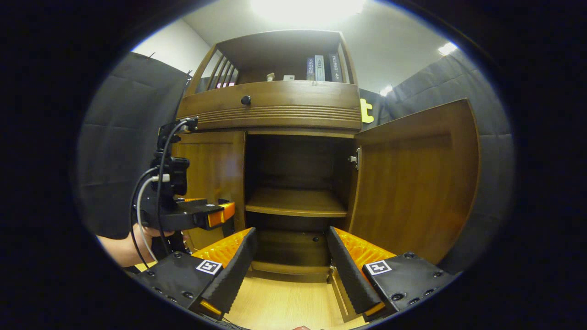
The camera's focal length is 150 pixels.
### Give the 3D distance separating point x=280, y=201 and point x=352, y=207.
Roughly 21.3 centimetres in a straight line.

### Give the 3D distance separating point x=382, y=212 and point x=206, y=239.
Roughly 49.0 centimetres in a straight line.

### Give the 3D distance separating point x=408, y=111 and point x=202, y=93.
Roughly 114.0 centimetres in a straight line.

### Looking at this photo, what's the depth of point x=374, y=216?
Point x=374, y=216 sits about 21.1 centimetres away.

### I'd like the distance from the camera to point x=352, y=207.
Depth: 30.5 centimetres.

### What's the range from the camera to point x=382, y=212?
Roughly 19.0 centimetres from the viewpoint.

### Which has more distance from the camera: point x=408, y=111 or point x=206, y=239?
The farther one is point x=408, y=111.

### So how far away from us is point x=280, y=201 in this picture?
Roughly 42.7 centimetres.

